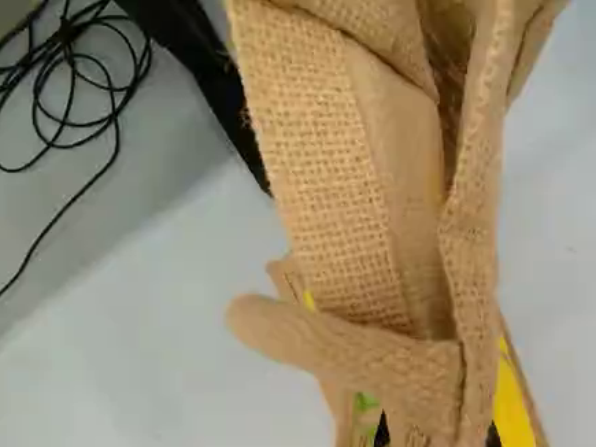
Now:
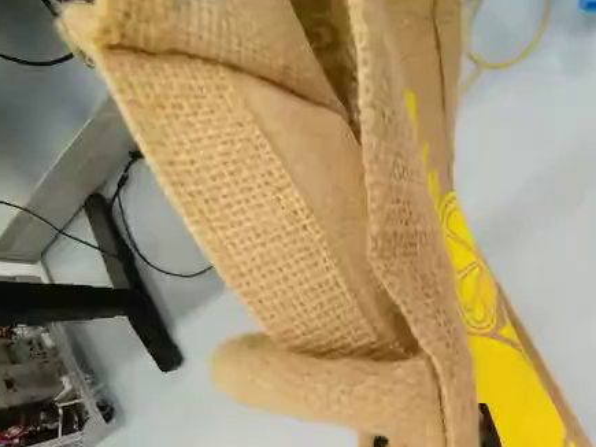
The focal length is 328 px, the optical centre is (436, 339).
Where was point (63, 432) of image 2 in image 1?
out of view
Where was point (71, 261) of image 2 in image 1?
out of view
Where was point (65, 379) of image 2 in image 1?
out of view
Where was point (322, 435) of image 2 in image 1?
out of view
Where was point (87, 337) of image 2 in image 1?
out of view
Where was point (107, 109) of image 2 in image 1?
out of view
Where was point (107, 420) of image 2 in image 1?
out of view
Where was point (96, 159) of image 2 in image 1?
out of view
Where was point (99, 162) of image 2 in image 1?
out of view
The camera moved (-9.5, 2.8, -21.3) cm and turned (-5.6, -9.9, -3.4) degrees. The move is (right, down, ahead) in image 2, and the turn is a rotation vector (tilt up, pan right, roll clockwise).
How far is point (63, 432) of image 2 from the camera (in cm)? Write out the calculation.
In image 1: out of view, so can't triangulate
Depth ≈ 95.6 cm
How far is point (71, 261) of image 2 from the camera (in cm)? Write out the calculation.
In image 1: out of view, so can't triangulate
Depth ≈ 105.3 cm
